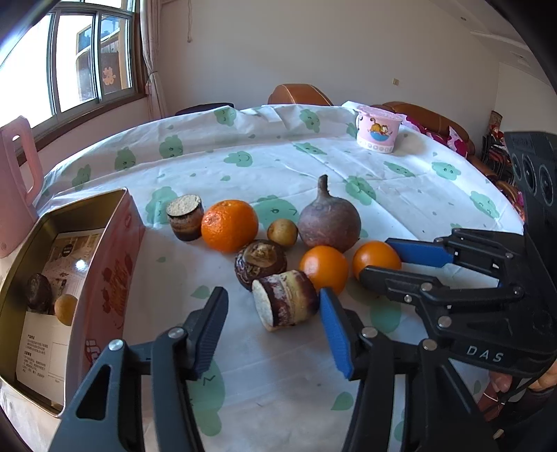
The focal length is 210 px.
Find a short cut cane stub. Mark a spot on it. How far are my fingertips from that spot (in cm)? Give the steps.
Where the fingertips would meet: at (272, 293), depth ≈ 13.1 cm
Short cut cane stub: at (287, 298), depth ≈ 11.0 cm
Ahead = object depth − fingertip depth = 11.0 − 13.1 = -2.1 cm
Right of the fingertips ≈ 0.8 cm
Down from the fingertips ≈ -0.2 cm
Total distance = √(ahead² + right² + down²) = √((-2.1)² + 0.8² + (-0.2)²) = 2.3 cm
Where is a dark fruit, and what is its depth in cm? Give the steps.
Location: (329, 222)
Edges: (302, 241), (348, 201)
Size in the image = √((348 − 302)² + (241 − 201)²) = 61 px
Real size ≈ 4.6 cm
Distance from the camera = focal length × real size / size in the image = 210 × 4.6 / 61 = 15.8 cm
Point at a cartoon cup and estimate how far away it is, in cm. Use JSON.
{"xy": [376, 124], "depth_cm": 34.2}
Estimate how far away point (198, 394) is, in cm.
9.1
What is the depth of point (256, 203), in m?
0.224
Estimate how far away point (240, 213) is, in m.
0.160
